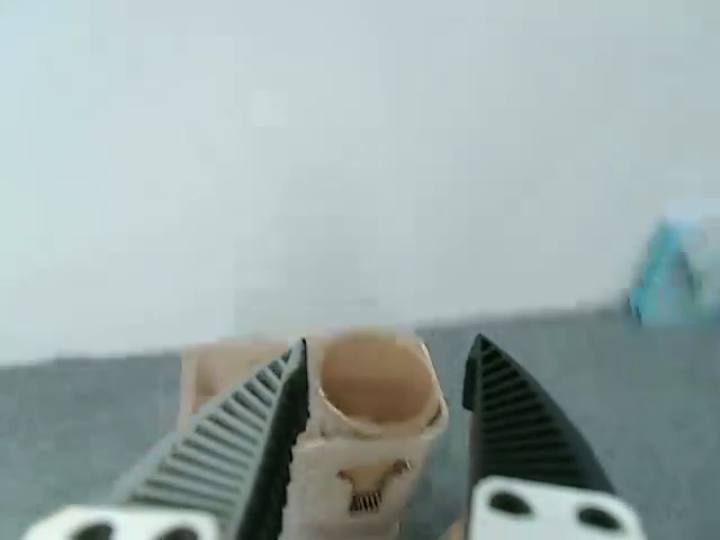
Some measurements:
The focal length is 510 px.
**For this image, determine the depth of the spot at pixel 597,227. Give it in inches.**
20.5

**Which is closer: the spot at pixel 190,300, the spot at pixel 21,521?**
spot at pixel 21,521

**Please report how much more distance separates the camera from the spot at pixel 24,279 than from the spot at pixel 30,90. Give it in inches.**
4.1

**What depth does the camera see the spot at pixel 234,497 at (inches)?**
3.1

